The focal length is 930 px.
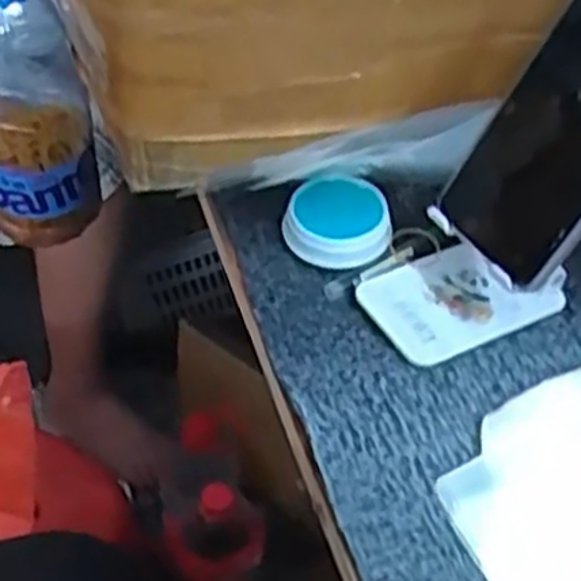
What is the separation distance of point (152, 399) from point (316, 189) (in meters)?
0.78

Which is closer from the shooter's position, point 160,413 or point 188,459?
point 188,459

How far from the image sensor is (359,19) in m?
0.51

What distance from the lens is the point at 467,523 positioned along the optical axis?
44.4 cm

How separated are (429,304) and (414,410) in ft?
0.22

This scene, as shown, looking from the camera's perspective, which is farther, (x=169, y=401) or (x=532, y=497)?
(x=169, y=401)

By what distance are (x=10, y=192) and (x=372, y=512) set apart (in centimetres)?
44.6

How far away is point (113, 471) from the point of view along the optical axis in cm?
113.2

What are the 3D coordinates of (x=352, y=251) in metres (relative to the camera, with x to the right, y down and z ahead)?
(0.034, -0.021, 0.534)

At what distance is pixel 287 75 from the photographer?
20.79 inches

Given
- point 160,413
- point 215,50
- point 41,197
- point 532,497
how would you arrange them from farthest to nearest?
point 160,413
point 41,197
point 215,50
point 532,497

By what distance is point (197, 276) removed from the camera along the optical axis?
4.150ft

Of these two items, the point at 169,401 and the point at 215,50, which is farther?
the point at 169,401

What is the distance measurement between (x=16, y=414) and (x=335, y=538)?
1.208 feet

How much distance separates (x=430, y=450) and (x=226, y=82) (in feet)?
0.76

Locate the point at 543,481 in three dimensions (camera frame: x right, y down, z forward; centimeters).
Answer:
(12.1, 9.2, 45.5)

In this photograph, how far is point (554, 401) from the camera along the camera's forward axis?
1.550 ft

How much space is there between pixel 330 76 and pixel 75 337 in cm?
78.6

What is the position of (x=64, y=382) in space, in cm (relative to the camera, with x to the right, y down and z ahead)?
(-31.0, 12.6, 124.8)

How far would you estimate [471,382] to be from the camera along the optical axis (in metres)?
0.50

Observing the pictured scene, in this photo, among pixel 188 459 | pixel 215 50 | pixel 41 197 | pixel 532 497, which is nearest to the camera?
pixel 532 497

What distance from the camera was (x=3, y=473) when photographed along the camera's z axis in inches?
28.64

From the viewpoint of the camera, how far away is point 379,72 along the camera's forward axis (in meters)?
0.54
